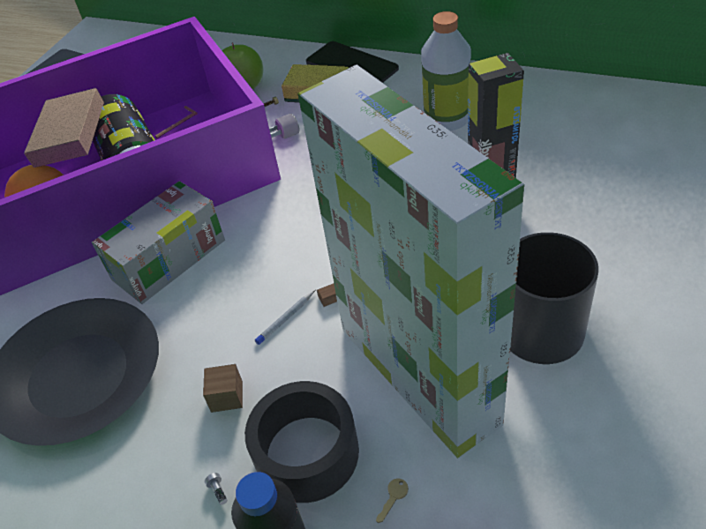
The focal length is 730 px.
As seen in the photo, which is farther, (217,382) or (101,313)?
(101,313)

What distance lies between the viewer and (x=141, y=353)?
785 millimetres

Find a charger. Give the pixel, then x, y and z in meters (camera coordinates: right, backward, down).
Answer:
(285, 126), at (-0.093, -1.012, -0.190)

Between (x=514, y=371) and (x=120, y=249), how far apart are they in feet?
1.464

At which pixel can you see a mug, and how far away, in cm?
[552, 277], 76.3 cm

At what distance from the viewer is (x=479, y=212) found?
46.2cm

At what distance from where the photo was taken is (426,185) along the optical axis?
0.480m

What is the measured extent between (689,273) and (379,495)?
415 mm

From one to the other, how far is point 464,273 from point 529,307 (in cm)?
21.0

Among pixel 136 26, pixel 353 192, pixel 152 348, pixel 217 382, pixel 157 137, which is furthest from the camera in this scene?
pixel 136 26

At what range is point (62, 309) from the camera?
832 millimetres

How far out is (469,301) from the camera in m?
0.520

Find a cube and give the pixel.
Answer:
[222,388]

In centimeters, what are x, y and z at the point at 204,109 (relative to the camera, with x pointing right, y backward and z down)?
(-22.2, -109.6, -23.1)

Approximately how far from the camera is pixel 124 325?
0.815 m

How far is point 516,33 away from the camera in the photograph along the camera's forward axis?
1055mm

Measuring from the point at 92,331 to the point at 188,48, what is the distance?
1.516 ft

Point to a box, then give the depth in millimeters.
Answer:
(496, 109), 781 millimeters

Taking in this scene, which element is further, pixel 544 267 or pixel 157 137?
pixel 157 137

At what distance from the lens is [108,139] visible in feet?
3.115

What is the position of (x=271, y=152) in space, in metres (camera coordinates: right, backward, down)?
(-0.104, -0.937, -0.143)
